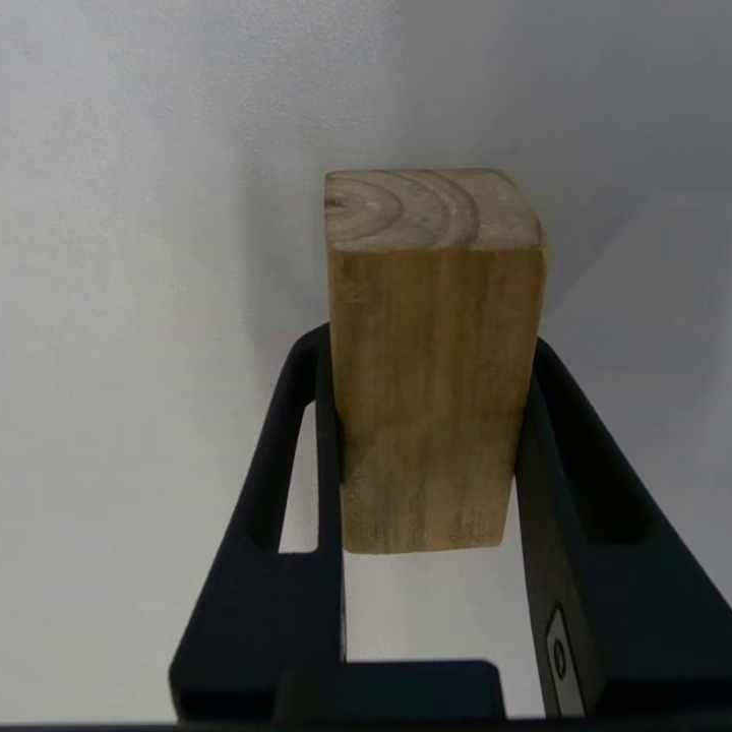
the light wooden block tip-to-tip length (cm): 6.3
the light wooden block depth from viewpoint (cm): 9.6
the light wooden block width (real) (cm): 2.8
